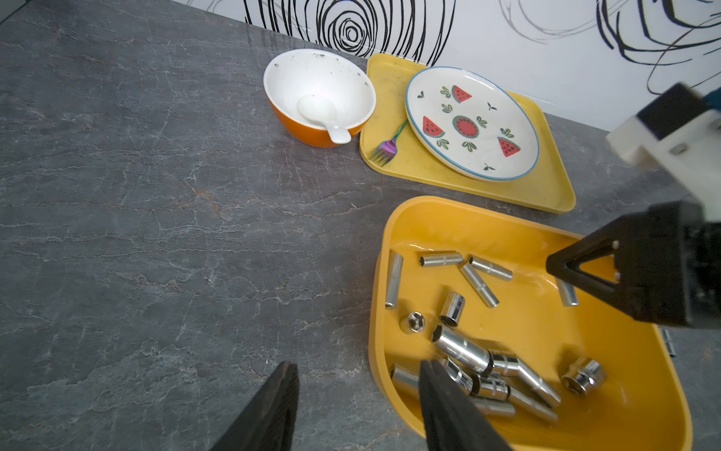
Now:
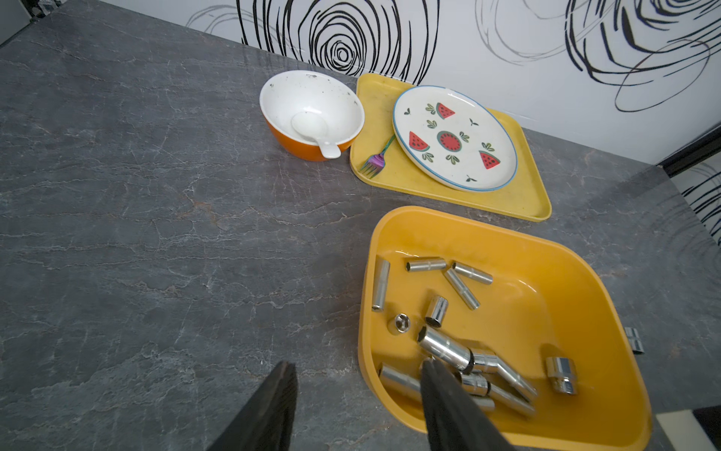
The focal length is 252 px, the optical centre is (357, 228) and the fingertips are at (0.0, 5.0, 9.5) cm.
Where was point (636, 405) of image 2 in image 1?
[674, 412]
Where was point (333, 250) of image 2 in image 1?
[342, 243]
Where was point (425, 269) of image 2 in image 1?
[440, 264]
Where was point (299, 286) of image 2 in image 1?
[306, 281]
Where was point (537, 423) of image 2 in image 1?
[559, 430]
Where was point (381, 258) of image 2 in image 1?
[393, 252]
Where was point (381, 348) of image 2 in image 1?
[394, 348]
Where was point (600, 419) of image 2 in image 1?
[632, 428]
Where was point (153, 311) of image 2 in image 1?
[152, 306]
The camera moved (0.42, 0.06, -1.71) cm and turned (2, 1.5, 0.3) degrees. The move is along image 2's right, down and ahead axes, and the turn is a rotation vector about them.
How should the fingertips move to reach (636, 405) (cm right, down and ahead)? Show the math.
Same point in image 1: (674, 412)
Lens distortion: small
Corrected for the turn = (674, 412) rotated by (-2, -1.5, -0.3) degrees = (666, 418)
Disparity in x = 666 − 636 = 30 px
Pixels from centre = 666 − 357 = 309 px
Depth = (focal length × move right − pixels from centre × move ahead) ÷ disparity = (252 × 0.42 − 309 × (-1.71)) ÷ 30 = (105.84 − (-528.39)) ÷ 30 = 634.23 ÷ 30 = 21.1 cm
Right of the camera ≈ 23.5 cm
Down from the camera ≈ 13.9 cm
Offset = (right, down, depth) − fingertips = (23.5, 13.9, 21.1) − (0.0, 5.0, 9.5) = (23.5, 8.9, 11.6) cm
Between the fingers? no
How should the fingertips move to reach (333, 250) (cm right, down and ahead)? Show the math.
Same point in image 1: (342, 243)
Lens distortion: small
Corrected for the turn = (342, 243) rotated by (-2, -1.5, -0.3) degrees = (335, 252)
Disparity in x = 335 − 333 = 2 px, too small to triangulate
Estimated depth ≈ 27.1 cm
Right of the camera ≈ -2.6 cm
Down from the camera ≈ 2.2 cm
Offset = (right, down, depth) − fingertips = (-2.6, 2.2, 27.1) − (0.0, 5.0, 9.5) = (-2.6, -2.8, 17.6) cm
Between the fingers? no
